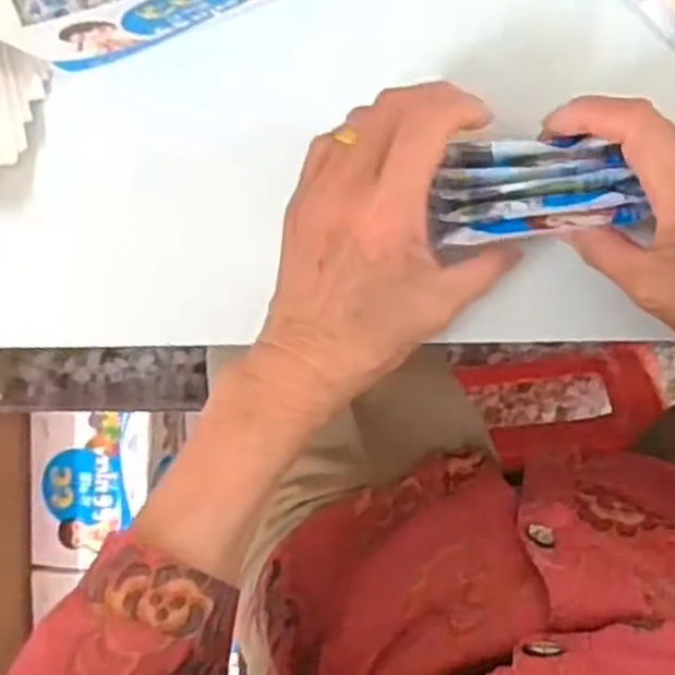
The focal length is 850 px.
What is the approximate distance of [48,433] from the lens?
0.774 metres

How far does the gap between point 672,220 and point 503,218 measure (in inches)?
2.83

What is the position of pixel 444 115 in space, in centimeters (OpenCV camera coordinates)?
(4.5, -8.7, 33.8)

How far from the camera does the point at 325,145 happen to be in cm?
37.6

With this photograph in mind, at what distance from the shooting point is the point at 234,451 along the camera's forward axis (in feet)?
1.154

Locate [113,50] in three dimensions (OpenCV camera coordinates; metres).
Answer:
(-0.098, -0.131, 0.426)

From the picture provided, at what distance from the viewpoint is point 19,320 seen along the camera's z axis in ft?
1.567

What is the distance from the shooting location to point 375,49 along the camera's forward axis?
0.433m

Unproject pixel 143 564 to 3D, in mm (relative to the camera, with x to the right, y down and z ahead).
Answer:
(-71, 87, 340)

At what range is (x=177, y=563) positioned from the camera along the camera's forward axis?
1.112ft

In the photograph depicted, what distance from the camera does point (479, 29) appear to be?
42.3 cm

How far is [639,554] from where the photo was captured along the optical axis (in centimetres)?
37.4

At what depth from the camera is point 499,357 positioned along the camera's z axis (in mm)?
1062
